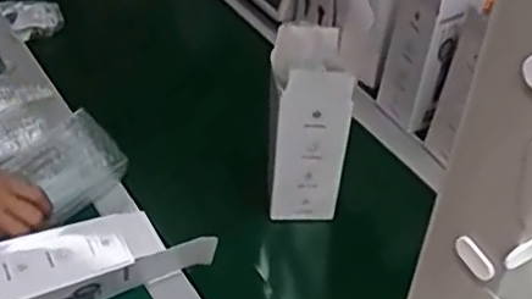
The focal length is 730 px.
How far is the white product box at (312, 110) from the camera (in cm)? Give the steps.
Edge pixels: (312, 24), (309, 220)
True size: about 20.5 cm
Apparent size = sqrt((312 - 309)^2 + (220 - 24)^2) = 196 px
Depth = focal length * true size / apparent size = 730 * 20.5 / 196 = 76.4 cm
